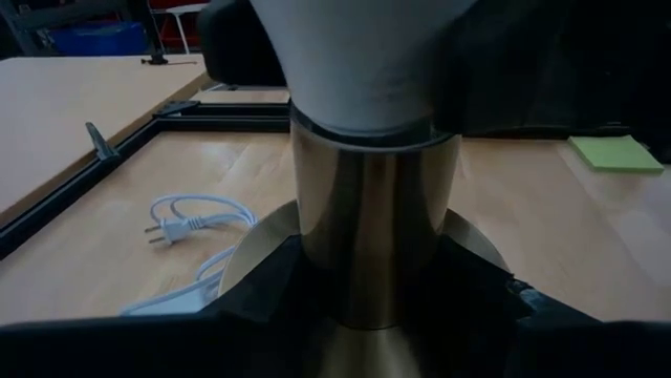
Q1. How far off is the brass socket tube at <373, 210> from whoever took this picture?
A1. The brass socket tube at <373, 210> has a depth from the camera of 7.3 centimetres.

Q2. Estimate how far from the lens point <173, 213> is.
A2. The depth at point <173, 213> is 38.2 centimetres.

Q3. From where this photo was taken, how far away is point <16, 118>?
A3. The depth of point <16, 118> is 62.5 centimetres.

